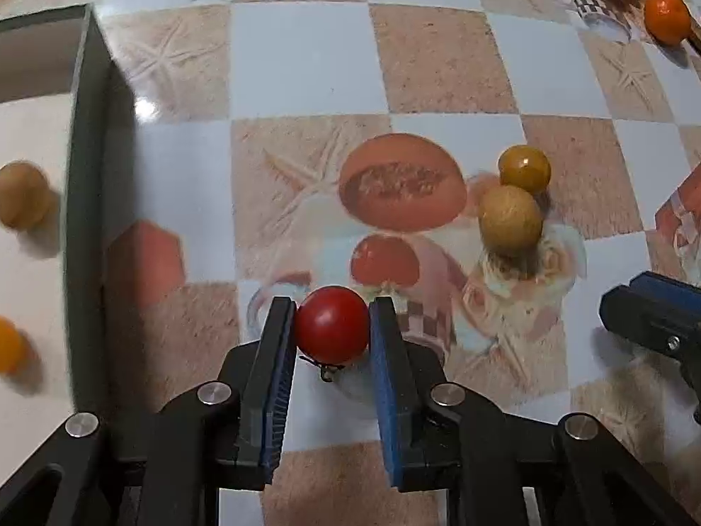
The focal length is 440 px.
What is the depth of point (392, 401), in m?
0.077
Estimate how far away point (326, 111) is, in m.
0.177
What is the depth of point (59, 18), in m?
0.140
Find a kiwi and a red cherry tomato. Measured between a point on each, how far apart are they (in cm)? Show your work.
Kiwi: at (19, 191), depth: about 12.6 cm
Red cherry tomato: at (330, 322), depth: about 11.2 cm
Offset across the image: about 11.6 cm
Depth offset = 12.6 - 11.2 = 1.4 cm
Distance = sqrt(offset across the image^2 + depth offset^2) = sqrt(11.6^2 + 1.4^2) = 11.7 cm
